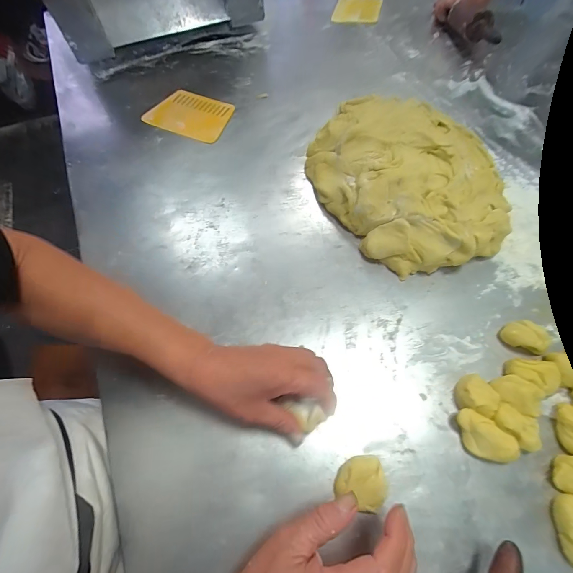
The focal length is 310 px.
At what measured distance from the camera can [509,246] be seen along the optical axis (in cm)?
45.3

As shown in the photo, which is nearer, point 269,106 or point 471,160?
point 471,160

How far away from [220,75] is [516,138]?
2.079 feet

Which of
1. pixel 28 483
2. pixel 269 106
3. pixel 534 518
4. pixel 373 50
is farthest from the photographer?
pixel 373 50

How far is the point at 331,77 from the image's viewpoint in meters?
0.72

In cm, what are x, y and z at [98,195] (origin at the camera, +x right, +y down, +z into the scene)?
(-31.1, -15.1, 51.3)

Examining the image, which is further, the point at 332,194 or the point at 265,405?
the point at 332,194

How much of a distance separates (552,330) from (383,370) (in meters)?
0.23

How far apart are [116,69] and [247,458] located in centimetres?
87.1

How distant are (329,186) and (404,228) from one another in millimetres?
135

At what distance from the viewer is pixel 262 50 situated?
0.82 meters

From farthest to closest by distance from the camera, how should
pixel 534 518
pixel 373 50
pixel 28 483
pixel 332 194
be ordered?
pixel 373 50
pixel 332 194
pixel 534 518
pixel 28 483

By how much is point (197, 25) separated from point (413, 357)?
3.073ft

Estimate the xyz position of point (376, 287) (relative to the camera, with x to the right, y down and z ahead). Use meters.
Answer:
(0.124, 0.001, 0.429)

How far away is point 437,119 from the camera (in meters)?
0.51

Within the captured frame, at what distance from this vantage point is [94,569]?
0.945 feet

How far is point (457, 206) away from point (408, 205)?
0.06 meters

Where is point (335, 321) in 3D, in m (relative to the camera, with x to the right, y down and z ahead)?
(0.063, 0.045, 0.403)

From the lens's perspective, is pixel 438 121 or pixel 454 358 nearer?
pixel 454 358

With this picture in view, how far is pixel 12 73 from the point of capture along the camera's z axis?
181.9cm

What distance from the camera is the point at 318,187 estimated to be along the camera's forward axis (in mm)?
496

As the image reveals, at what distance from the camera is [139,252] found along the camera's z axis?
454 millimetres

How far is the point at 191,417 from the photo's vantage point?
0.35 meters
